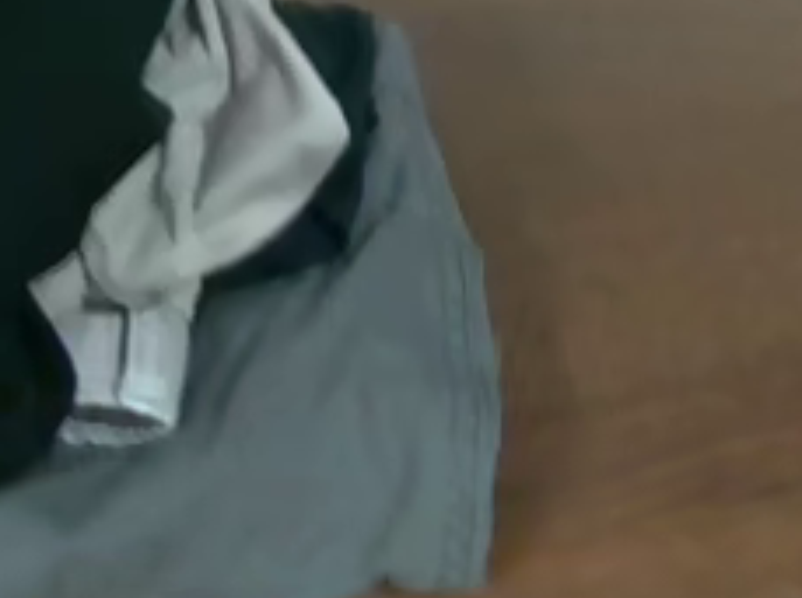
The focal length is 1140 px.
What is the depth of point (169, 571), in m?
0.266
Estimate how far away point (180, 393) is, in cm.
28.8
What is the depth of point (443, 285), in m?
0.326
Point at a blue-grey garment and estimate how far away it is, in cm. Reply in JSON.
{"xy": [309, 494], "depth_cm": 27.7}
